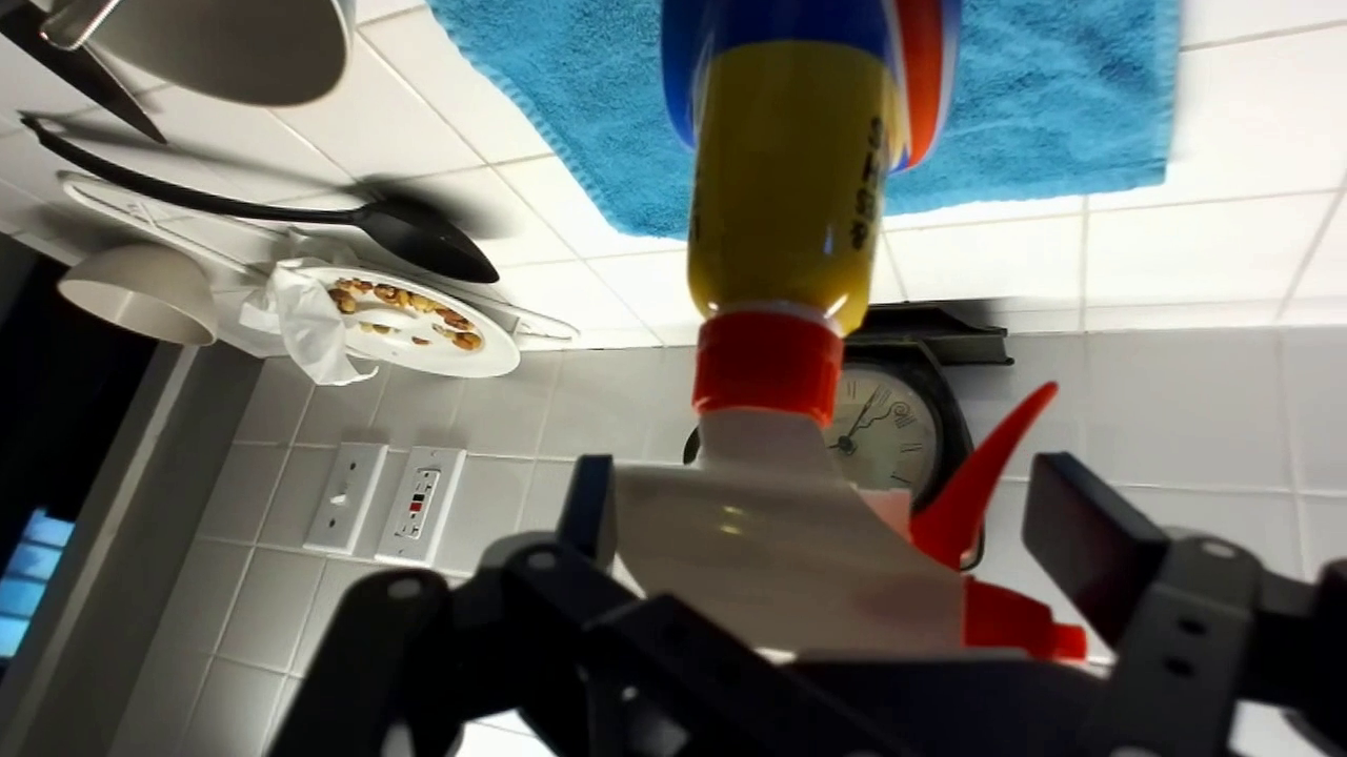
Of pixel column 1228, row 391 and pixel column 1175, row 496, pixel column 1175, row 496 is higher.
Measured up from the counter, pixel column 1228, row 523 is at 130 mm.
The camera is 284 mm above the counter.
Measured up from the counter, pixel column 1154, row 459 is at 91 mm.
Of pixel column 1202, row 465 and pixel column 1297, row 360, pixel column 1202, row 465 is higher.
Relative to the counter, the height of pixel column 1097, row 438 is 77 mm.
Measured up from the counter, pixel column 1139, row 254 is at 0 mm.
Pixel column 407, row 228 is 23 mm above the counter.
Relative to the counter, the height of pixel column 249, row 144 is 0 mm.
